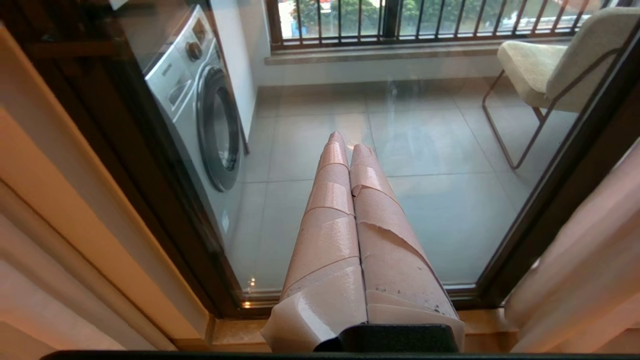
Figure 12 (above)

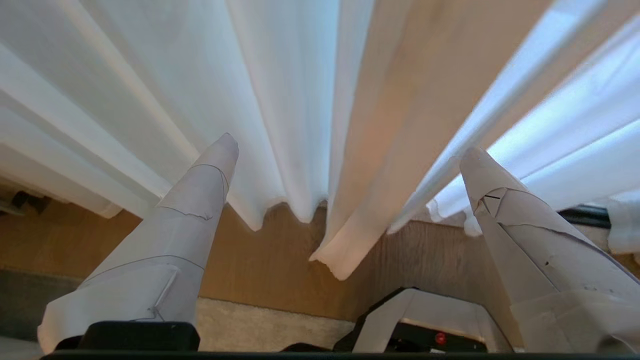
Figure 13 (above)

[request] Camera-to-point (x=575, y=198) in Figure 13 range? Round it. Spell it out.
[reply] seventy-seven centimetres
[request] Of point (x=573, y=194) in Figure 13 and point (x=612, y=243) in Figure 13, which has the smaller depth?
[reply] point (x=573, y=194) in Figure 13
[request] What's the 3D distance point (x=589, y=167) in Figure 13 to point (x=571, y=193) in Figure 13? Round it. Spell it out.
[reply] nine centimetres
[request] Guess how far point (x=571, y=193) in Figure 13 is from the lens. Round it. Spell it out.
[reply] seventy-five centimetres
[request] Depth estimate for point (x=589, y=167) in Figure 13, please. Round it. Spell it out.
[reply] sixty-eight centimetres
